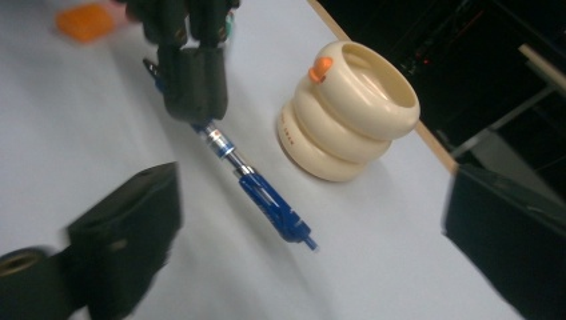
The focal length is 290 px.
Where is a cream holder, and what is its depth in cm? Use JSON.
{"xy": [353, 110], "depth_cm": 21.5}
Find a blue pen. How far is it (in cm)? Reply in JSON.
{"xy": [294, 230], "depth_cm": 16.0}
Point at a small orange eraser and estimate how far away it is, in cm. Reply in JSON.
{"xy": [86, 23], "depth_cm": 23.6}
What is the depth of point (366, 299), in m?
0.22
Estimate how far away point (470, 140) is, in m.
1.54
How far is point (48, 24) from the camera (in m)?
0.23
